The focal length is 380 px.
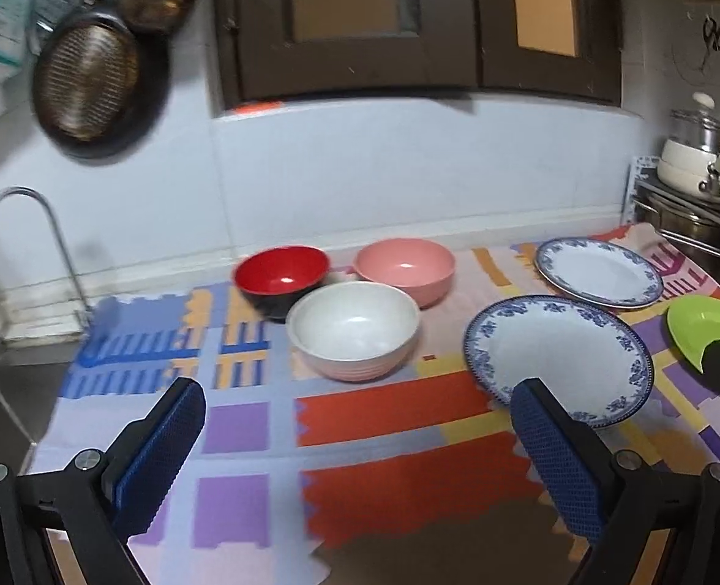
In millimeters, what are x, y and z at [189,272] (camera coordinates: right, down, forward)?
(-249, -27, 510)

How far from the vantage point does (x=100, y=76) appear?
32.1cm

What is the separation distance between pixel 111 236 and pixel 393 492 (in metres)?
0.51

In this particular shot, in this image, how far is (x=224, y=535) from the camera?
22.3cm

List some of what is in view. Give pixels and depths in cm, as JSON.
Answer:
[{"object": "red bowl", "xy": [281, 279], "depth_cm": 49.1}, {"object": "white bowl", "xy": [353, 327], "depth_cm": 41.5}, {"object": "pink bowl", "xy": [403, 270], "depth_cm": 50.9}]

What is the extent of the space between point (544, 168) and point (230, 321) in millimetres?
538

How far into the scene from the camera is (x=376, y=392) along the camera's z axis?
0.35 metres

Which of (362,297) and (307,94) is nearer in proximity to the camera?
(362,297)

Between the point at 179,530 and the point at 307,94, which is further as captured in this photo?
the point at 307,94

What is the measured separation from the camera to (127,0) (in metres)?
0.25

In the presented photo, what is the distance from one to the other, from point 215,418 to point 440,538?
0.23 meters

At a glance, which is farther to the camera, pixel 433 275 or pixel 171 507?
pixel 433 275

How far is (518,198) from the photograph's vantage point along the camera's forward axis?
0.56 metres

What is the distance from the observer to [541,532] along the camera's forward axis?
20.7 cm

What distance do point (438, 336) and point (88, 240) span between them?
52.3 centimetres

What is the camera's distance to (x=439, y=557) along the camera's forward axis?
206 mm

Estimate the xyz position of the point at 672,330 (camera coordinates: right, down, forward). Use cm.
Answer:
(38.1, 5.2, 34.0)

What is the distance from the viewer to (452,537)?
0.22 metres
